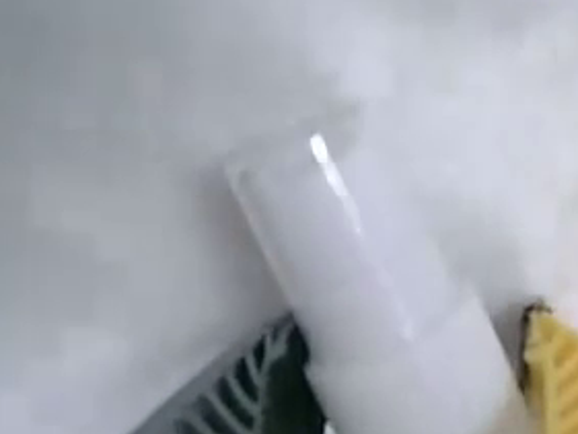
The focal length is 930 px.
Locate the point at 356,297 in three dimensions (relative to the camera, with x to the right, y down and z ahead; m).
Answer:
(0.008, 0.010, 0.113)

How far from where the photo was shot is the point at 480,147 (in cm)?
13.7

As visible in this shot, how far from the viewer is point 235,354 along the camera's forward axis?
4.67 inches

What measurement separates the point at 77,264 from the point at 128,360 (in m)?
0.018

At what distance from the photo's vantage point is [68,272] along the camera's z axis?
155 mm

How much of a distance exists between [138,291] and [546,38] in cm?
7.5

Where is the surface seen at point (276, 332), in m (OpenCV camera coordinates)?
(-0.001, 0.015, 0.122)

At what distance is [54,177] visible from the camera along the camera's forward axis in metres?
0.149

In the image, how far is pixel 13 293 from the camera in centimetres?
15.8

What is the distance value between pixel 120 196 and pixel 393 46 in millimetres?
48

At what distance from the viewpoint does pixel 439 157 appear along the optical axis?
0.455 ft

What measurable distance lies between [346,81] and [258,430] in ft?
0.181

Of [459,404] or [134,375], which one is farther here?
[134,375]

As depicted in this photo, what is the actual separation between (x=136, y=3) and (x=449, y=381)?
2.75 inches

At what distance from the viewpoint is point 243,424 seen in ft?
0.353

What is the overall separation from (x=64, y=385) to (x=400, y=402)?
0.071 metres

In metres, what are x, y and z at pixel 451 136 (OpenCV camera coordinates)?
(0.024, -0.012, 0.137)

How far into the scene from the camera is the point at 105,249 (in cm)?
15.2

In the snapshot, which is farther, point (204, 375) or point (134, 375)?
point (134, 375)

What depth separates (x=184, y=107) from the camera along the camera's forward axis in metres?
0.142
